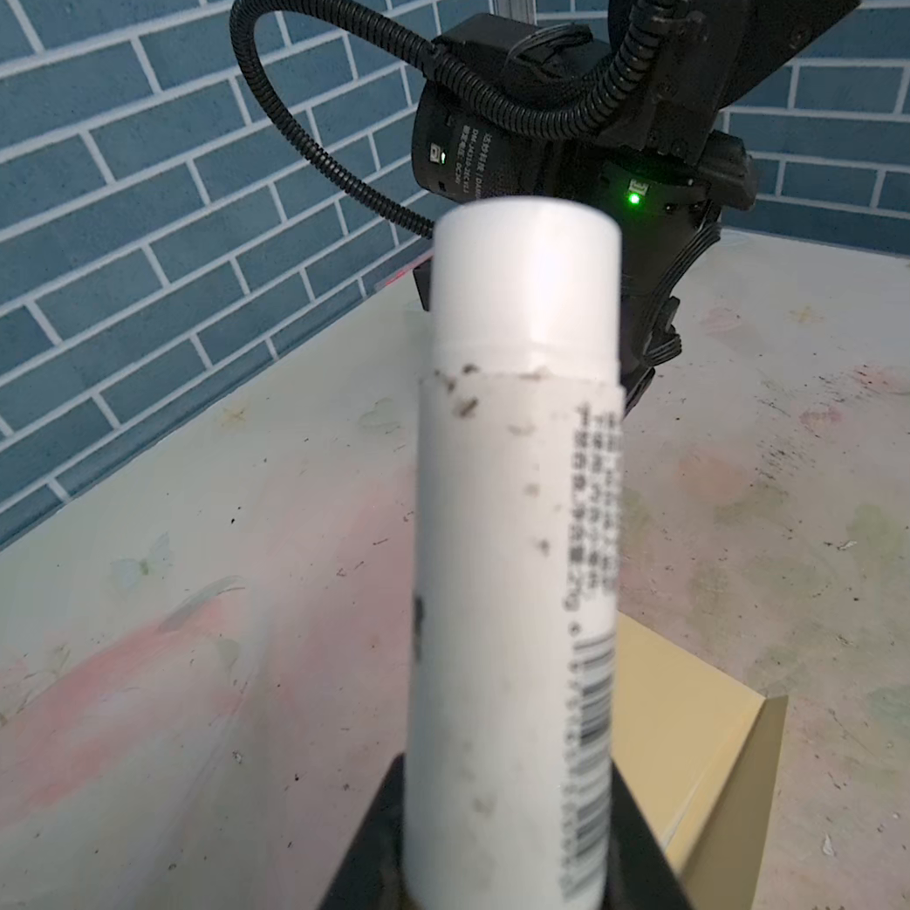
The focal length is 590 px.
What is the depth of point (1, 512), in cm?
47.1
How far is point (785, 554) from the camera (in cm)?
33.8
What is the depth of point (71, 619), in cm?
38.7
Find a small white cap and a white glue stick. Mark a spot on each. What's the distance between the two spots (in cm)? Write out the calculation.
Small white cap: at (527, 264), depth ≈ 6.5 cm
White glue stick: at (521, 395), depth ≈ 6.4 cm
Difference across the image ≈ 1.4 cm
Depth difference = 6.5 − 6.4 = 0.1 cm
Distance = √(difference across the image² + depth difference²) = √(1.4² + 0.1²) = 1.4 cm
